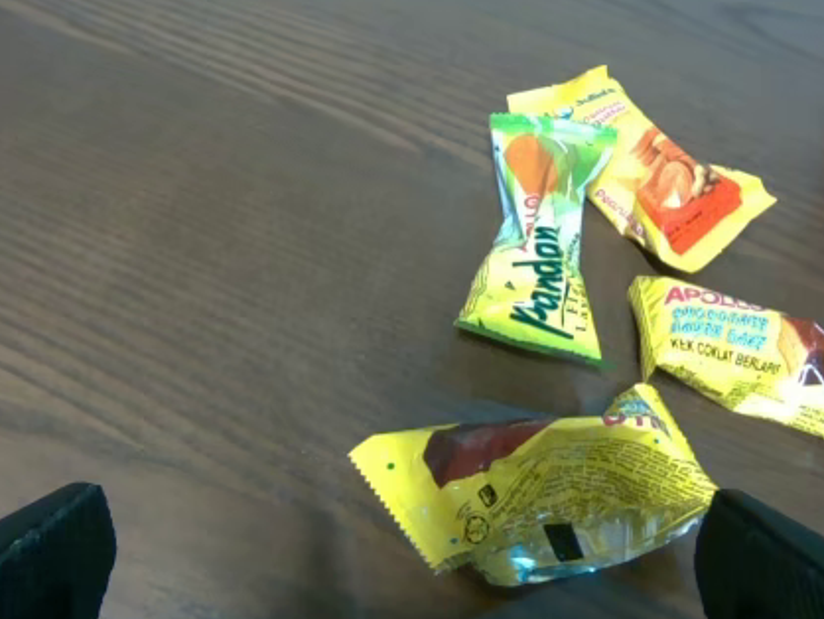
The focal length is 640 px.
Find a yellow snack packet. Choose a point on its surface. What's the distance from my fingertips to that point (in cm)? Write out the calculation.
Where the fingertips would meet: at (394, 520), depth ≈ 9.5 cm
Yellow snack packet: at (539, 499), depth ≈ 18.1 cm
Forward = object depth - fingertip depth = 18.1 - 9.5 = 8.6 cm
Right of the fingertips ≈ 4.0 cm
Down from the fingertips ≈ 2.5 cm
Straight-line distance = sqrt(forward^2 + right^2 + down^2) = sqrt(8.6^2 + 4.0^2 + 2.5^2) = 9.8 cm
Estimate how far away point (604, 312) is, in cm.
26.7
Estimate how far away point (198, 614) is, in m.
0.182
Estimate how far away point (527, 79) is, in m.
0.362
